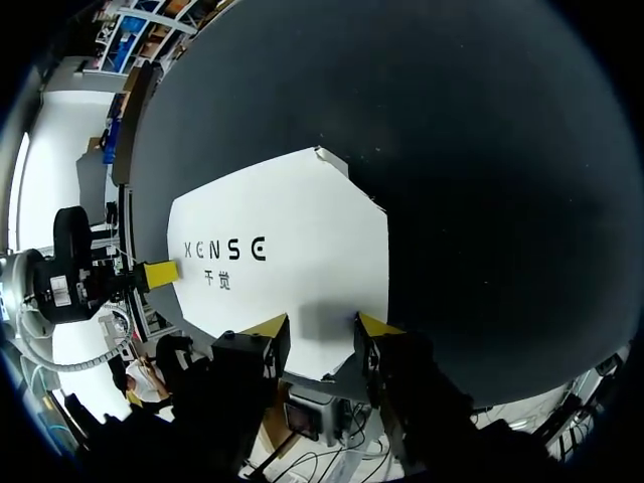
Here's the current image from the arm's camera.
Query: Which has more distance from the camera: point column 495, row 181 or point column 288, row 137?
Result: Point column 288, row 137
Query: If I'm looking through this camera, how far away is the box at column 293, row 231? A rough figure will do. Spell it out.
Result: One hundred twenty-one millimetres
Query: Can you estimate how far the box at column 293, row 231 is from point column 230, row 123? A rough figure will do. Spell it out.
Result: One hundred seventy-three millimetres
Query: the depth at point column 217, row 329? A rough figure will do. Spell it out.
Result: One hundred seventy-two millimetres
Query: Is point column 230, row 123 nearer to the camera than point column 420, row 121, or the other way round?
Result: Point column 420, row 121
Query: Where along the depth axis is point column 280, row 303, counting from the camera? A rough figure will do. Spell it out.
Result: One hundred thirty millimetres
Query: Compute the depth of point column 493, row 170 in camera coordinates. A rough figure will do. Spell it out.
Result: Ninety-five millimetres
